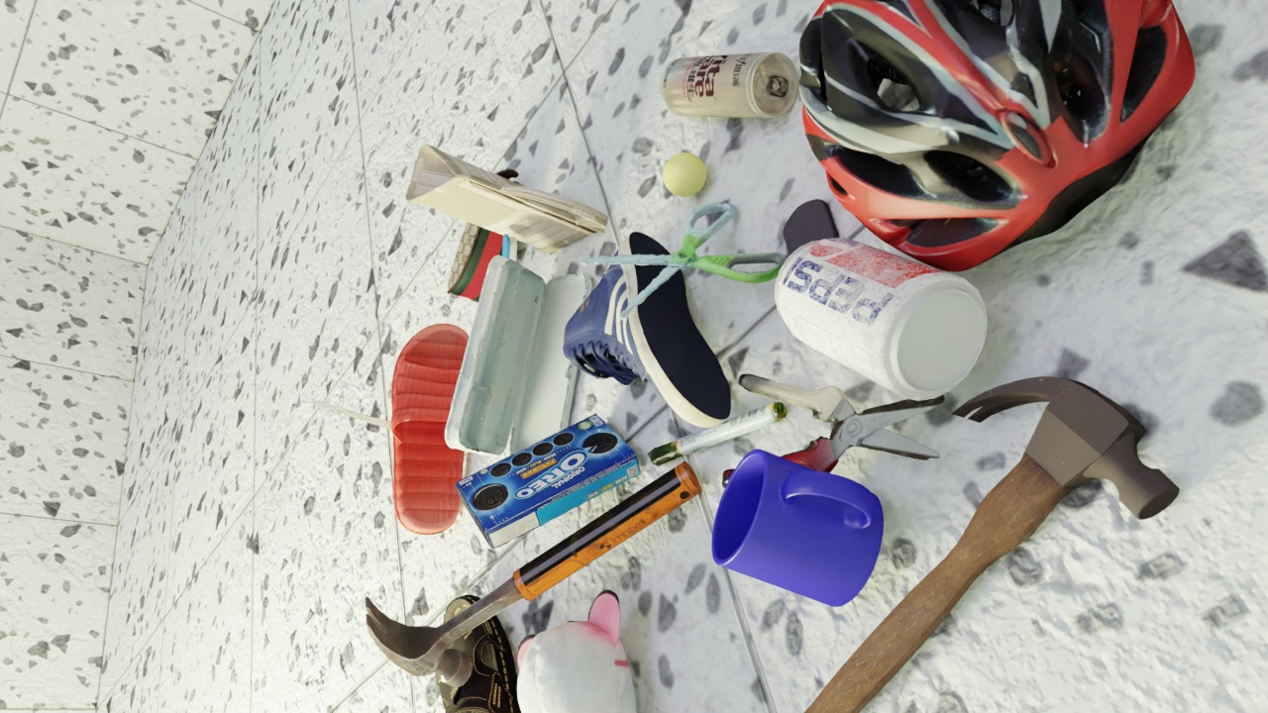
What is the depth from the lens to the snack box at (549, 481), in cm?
81.5
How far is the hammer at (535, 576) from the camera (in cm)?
76.9
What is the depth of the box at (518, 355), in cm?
94.0
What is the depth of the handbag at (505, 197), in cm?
91.2
